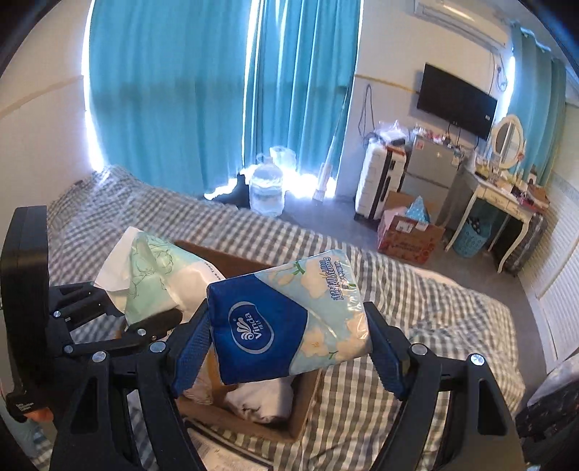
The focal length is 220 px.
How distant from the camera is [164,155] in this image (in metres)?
1.111

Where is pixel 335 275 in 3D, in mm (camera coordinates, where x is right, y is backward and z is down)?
(21, -99, 15)

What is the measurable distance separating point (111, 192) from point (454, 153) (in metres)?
1.829

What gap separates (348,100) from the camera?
153.8 centimetres

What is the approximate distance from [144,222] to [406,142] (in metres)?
1.538

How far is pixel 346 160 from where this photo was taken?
1.797 meters

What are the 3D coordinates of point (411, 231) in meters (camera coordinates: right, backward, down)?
(0.746, -1.230, -0.069)

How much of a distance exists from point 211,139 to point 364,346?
1711mm

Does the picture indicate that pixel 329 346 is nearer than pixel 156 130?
Yes

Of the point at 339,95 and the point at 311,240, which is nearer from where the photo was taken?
the point at 311,240

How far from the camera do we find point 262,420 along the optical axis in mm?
172

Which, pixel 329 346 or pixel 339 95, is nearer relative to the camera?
pixel 329 346

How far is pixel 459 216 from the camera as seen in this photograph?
137.8 centimetres

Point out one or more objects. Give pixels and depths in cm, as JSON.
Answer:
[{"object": "blue tissue pack", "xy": [289, 319], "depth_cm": 9.2}]

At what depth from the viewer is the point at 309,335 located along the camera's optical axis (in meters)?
0.088

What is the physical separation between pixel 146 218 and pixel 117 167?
1.477 feet

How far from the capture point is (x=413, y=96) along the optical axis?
48.86 inches

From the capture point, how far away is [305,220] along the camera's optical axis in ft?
5.452
